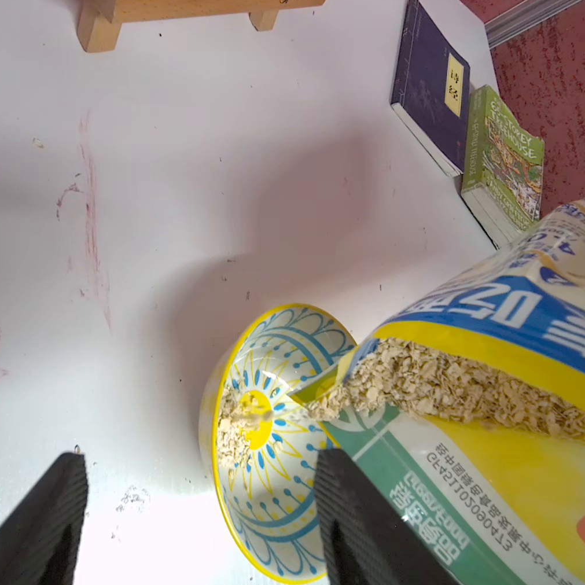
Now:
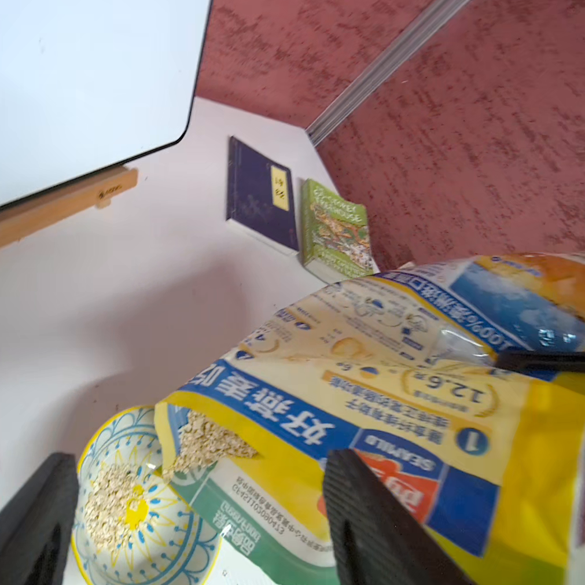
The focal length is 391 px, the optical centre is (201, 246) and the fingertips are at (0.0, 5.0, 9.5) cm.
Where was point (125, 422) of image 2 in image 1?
[281, 320]
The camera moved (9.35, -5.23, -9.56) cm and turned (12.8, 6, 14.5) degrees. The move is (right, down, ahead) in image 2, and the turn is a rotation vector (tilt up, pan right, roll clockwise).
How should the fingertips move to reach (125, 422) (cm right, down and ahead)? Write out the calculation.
Match in image 1: (281, 320)
Lens distortion: small
Without the rotation = (281, 320) rotated by (-12.8, -6, -14.5) degrees = (271, 394)
Disparity in x = 271 - 125 = 146 px
Pixels from centre = 271 - 201 = 70 px
Depth = (focal length * move right - pixels from centre * move ahead) / disparity = (391 * 9.35 - 70 * (-9.56)) / 146 = (3655.85 - (-669.2)) / 146 = 4325.05 / 146 = 29.6 cm
Right of the camera: about -5.7 cm
Down from the camera: about 12.5 cm
From the fingertips = (right, down, depth) - fingertips = (-5.7, 12.5, 29.6) - (0.0, 5.0, 9.5) = (-5.7, 7.5, 20.1) cm
Between the fingers? no
